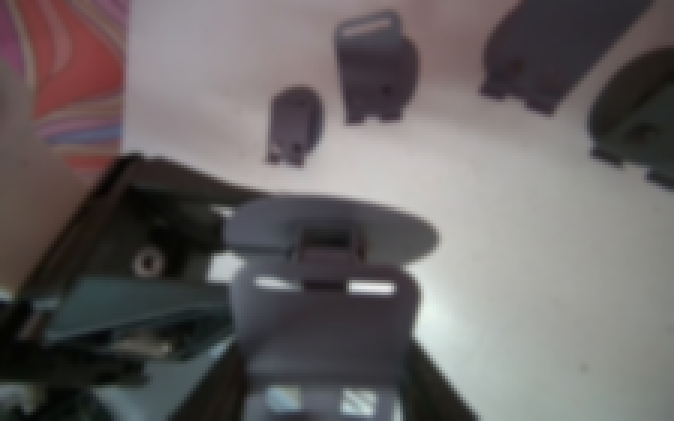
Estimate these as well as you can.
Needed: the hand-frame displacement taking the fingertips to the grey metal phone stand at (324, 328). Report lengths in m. 0.00 left, 0.02 up and 0.01 back
